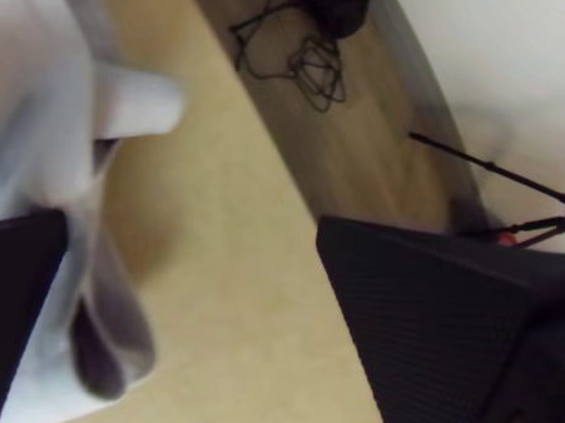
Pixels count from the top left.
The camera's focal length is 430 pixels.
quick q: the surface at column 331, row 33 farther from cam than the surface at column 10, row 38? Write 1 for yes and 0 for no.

1

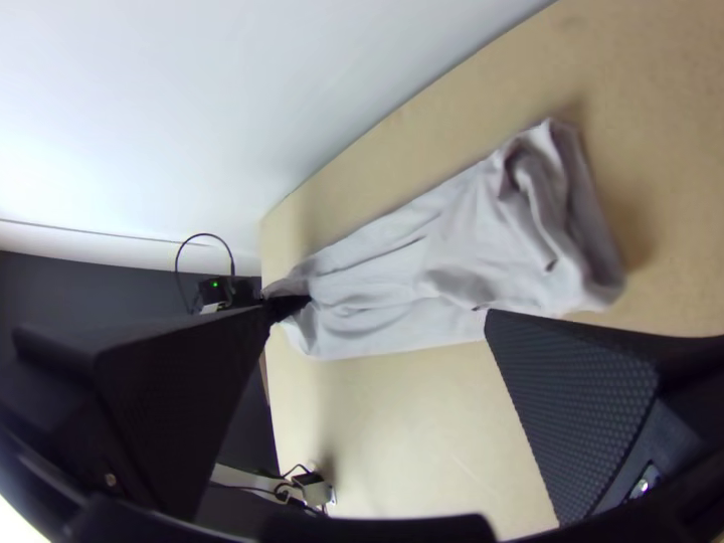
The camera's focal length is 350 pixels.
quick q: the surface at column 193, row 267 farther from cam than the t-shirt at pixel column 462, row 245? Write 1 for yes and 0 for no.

1

